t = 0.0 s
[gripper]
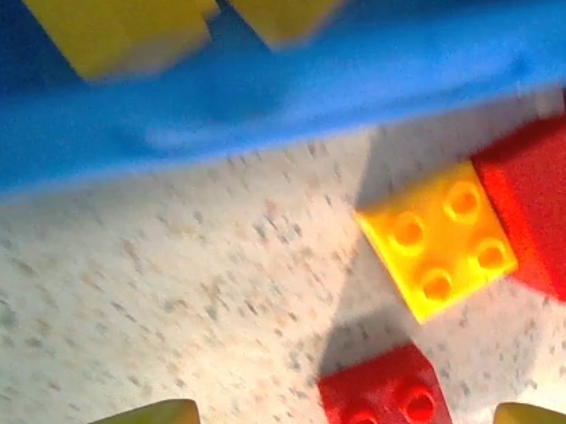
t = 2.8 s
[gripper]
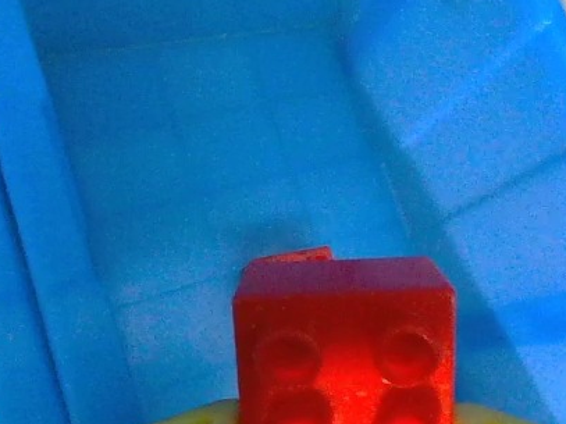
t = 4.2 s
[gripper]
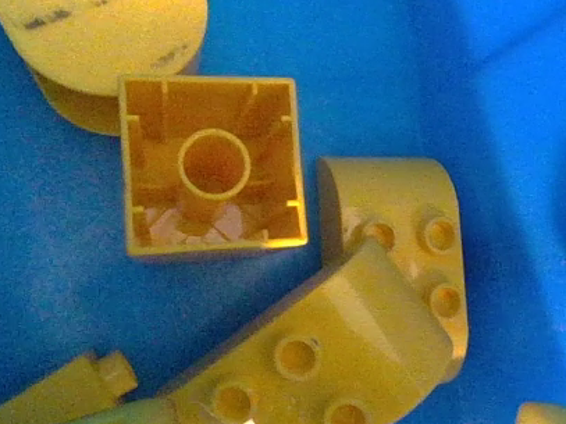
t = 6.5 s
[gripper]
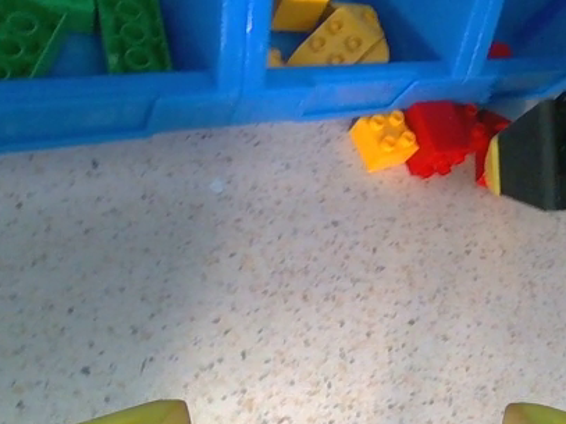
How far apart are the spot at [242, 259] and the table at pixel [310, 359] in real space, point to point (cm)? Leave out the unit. 6
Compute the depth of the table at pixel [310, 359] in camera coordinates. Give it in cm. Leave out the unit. 29
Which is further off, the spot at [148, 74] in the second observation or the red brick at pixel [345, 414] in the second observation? spot at [148, 74] in the second observation
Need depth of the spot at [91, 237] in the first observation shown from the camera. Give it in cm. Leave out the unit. 15
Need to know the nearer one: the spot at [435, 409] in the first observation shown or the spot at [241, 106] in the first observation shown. spot at [241, 106] in the first observation shown
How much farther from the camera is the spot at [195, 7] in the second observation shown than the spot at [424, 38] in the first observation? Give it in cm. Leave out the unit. 12
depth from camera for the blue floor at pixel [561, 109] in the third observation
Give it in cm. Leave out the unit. 10
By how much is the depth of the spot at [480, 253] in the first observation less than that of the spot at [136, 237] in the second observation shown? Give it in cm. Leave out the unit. 7
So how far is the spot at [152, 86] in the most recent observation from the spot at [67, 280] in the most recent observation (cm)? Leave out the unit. 10
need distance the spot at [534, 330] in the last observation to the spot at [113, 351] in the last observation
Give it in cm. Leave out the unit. 26
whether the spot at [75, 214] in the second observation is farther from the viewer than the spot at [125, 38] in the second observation no
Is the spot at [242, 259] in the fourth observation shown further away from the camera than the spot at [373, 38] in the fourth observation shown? no
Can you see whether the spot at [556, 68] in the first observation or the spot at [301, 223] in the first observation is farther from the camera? spot at [301, 223] in the first observation
